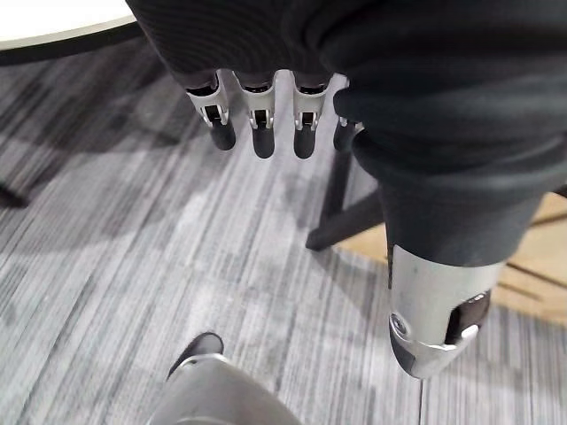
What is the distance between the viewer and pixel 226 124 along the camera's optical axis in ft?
0.486

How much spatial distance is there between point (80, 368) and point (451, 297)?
60.5 cm

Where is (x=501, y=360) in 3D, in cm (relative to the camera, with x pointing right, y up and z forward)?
(56.1, -37.3, 71.2)

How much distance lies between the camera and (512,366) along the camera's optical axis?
2.362 ft

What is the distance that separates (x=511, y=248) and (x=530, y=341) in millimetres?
985

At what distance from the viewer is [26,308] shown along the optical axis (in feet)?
1.526

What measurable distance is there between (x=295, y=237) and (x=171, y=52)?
56.3 centimetres

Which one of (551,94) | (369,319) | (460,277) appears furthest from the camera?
(369,319)

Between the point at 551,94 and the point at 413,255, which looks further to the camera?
the point at 413,255

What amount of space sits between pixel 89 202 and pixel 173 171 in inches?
6.78

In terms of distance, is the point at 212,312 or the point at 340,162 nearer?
the point at 212,312

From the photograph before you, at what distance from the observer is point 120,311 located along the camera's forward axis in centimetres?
49.8

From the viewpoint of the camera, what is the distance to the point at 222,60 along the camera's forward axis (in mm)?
76

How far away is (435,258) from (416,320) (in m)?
0.032

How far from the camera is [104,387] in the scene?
46.0 cm

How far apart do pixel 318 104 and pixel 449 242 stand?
0.345 ft

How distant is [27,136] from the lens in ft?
1.812

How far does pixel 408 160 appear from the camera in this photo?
0.204 feet

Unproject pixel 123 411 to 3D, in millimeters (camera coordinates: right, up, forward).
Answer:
(-285, -325, 455)

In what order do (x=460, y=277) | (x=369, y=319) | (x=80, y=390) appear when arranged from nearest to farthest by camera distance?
(x=460, y=277) → (x=80, y=390) → (x=369, y=319)

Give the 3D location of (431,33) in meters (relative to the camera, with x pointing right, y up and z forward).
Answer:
(0.023, 0.031, 0.045)

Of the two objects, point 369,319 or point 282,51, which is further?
point 369,319

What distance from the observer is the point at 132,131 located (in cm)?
61.2
